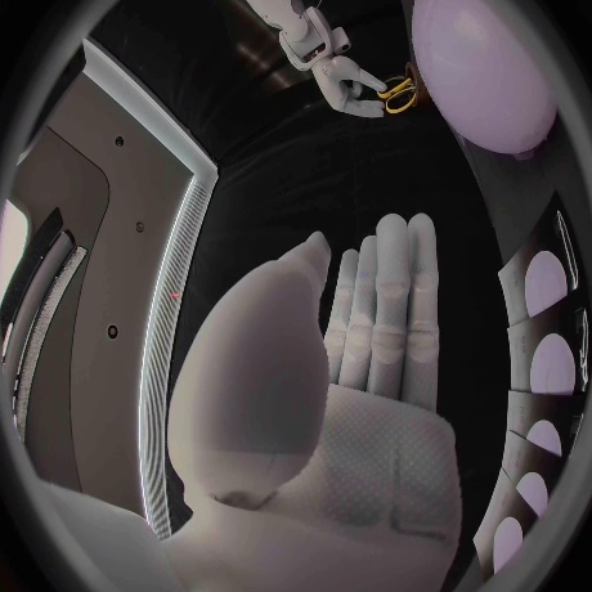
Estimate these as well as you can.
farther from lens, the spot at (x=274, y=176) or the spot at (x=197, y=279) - the spot at (x=197, y=279)
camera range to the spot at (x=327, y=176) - 32 in
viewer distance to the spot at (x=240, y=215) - 44 in
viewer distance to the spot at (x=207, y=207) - 56 in
